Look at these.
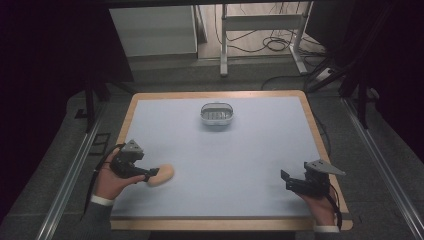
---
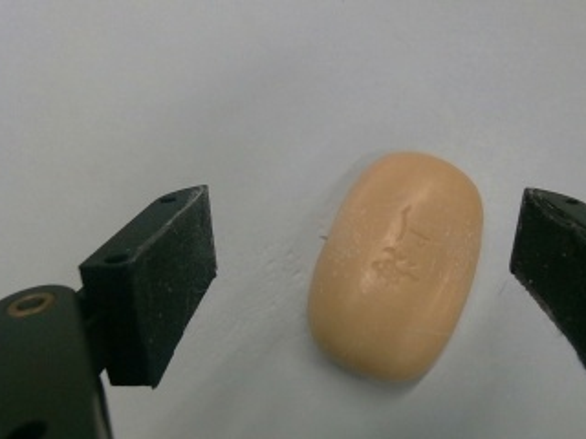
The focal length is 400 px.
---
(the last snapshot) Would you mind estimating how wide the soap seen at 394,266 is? ~2.2 inches.
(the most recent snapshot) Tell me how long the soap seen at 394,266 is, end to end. ~3.5 inches.
